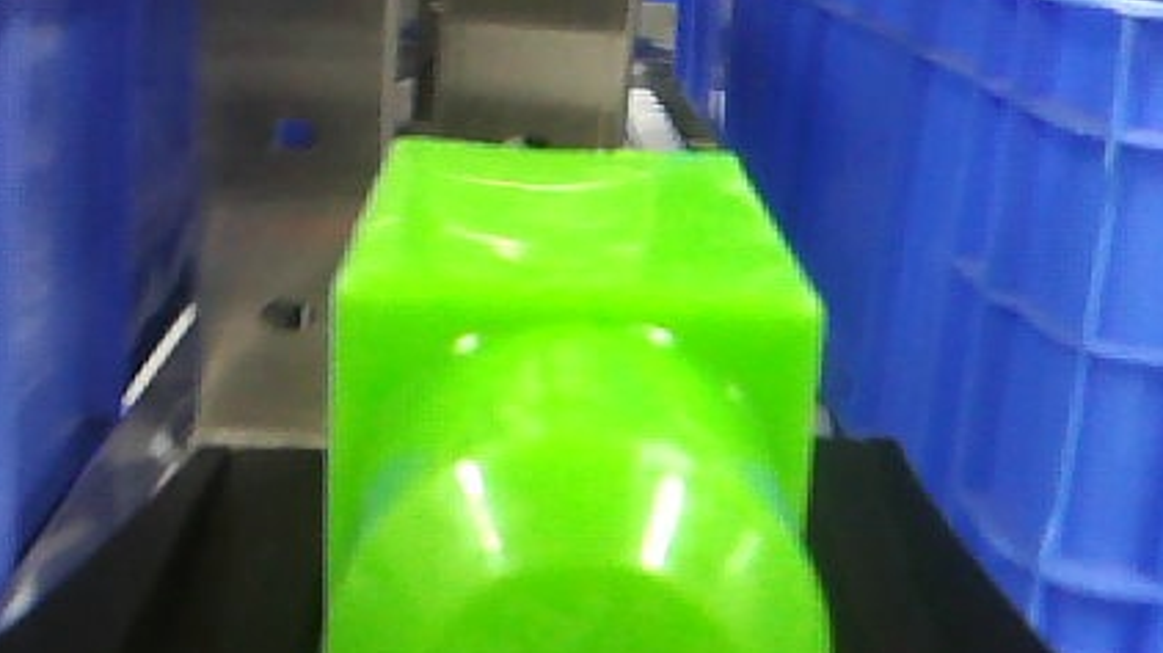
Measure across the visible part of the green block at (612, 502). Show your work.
True size ≈ 3.2 cm
Endpoints: (326, 502), (808, 502)
Size in the image = 808 - 326 = 482 px
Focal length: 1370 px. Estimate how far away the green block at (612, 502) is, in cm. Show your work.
Distance from the camera = focal length * true size / size in the image = 1370 * 3.2 / 482 = 9.1 cm
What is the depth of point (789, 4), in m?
0.602
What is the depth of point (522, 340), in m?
0.090
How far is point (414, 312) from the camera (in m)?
0.090
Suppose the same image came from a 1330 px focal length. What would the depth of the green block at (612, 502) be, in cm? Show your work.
Distance from the camera = focal length * true size / size in the image = 1330 * 3.2 / 482 = 8.8 cm
